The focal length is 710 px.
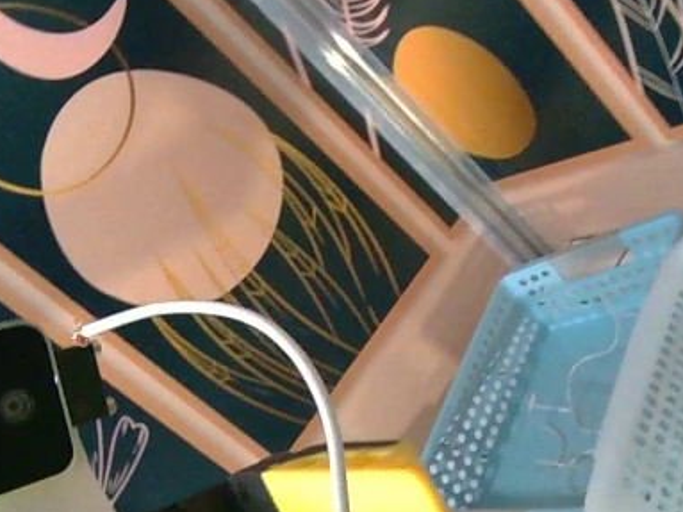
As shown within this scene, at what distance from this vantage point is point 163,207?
74.7 centimetres

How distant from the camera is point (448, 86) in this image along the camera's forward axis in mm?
786

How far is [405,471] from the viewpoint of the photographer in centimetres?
14.4

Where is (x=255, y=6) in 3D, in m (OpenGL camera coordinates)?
(-0.095, 0.274, -0.806)

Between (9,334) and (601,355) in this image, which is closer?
(9,334)

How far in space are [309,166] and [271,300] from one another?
15.9 centimetres

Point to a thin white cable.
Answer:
(304,355)

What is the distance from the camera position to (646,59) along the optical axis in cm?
60.1

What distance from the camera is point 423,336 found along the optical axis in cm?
86.1

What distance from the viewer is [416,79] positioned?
0.807m

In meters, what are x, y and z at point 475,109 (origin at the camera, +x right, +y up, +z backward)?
(0.145, 0.157, -0.786)

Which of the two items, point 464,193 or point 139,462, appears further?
point 464,193

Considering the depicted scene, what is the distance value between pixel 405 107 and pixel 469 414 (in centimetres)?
37.1

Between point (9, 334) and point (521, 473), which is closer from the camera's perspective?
point (9, 334)

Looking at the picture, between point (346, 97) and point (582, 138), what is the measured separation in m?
0.272

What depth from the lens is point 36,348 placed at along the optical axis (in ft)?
0.593

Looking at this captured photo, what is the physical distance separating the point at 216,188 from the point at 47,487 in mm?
615

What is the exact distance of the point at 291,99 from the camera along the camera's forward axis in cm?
81.5
